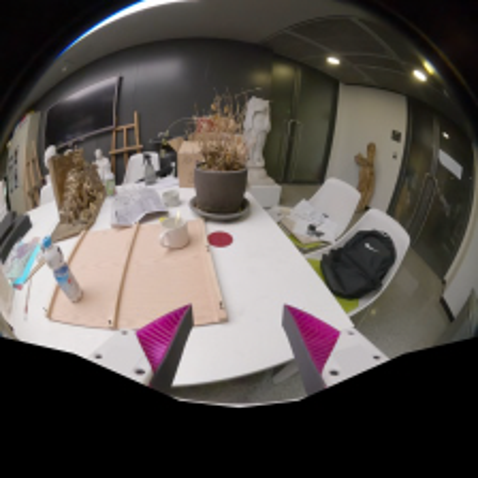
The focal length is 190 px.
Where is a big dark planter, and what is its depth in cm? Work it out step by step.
Position in the image: (216, 190)
Endpoints: (197, 188), (244, 188)
Apparent size = 244 − 197 = 47 px
Actual size ≈ 18.5 cm
Distance = focal length × actual size / apparent size = 190 × 18.5 / 47 = 74.8 cm
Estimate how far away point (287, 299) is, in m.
0.461
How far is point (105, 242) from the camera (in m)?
0.575
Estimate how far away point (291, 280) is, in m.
0.518
